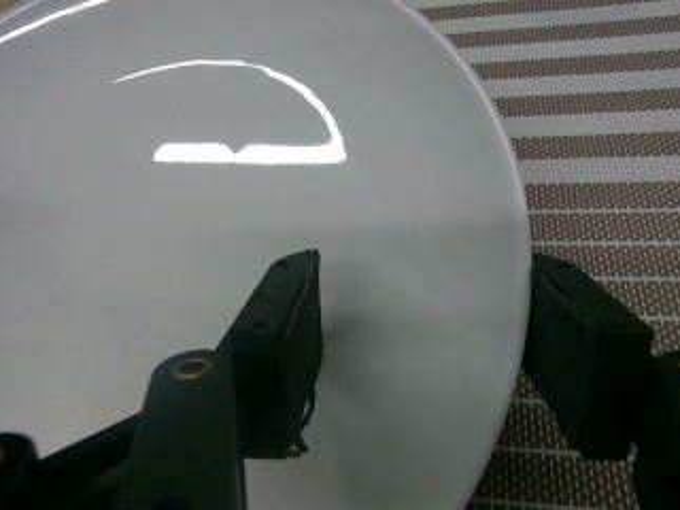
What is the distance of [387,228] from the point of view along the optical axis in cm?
11.1

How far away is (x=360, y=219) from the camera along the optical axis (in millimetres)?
119

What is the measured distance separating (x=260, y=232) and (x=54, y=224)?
0.243 feet

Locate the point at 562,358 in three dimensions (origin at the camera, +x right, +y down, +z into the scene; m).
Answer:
(0.036, 0.017, 0.071)

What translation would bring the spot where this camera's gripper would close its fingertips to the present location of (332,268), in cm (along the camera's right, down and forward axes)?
(-2.0, -0.3, 0.5)

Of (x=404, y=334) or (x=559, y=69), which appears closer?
(x=404, y=334)

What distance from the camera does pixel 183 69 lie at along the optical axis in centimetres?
16.6

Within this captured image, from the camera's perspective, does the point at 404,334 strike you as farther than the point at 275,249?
No

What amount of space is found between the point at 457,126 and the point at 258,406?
74 millimetres

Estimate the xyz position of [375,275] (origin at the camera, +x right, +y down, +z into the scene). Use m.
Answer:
(0.008, 0.005, 0.106)

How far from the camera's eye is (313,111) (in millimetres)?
144

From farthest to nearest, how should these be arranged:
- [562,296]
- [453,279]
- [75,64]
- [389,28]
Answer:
[75,64]
[389,28]
[453,279]
[562,296]

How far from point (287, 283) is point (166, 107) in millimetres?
114

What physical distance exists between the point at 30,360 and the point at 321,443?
3.68 inches

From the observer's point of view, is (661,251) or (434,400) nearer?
(434,400)

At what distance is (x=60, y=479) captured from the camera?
64mm

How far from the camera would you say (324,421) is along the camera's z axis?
0.314 feet

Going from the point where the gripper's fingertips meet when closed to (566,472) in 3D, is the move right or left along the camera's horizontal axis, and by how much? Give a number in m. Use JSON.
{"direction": "right", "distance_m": 0.038}

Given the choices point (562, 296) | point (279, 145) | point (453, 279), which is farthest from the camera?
point (279, 145)

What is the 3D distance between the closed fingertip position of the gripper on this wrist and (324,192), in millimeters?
39

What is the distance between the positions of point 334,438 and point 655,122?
159 millimetres

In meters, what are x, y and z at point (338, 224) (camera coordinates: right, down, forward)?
(0.000, -0.008, 0.123)

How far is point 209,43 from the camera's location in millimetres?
162

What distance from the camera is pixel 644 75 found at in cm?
17.1

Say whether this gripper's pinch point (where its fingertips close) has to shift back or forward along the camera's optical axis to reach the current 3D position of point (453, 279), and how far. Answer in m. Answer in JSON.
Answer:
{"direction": "back", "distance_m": 0.018}

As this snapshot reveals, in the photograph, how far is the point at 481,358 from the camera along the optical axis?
0.275 ft

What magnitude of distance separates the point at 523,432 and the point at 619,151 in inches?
4.13
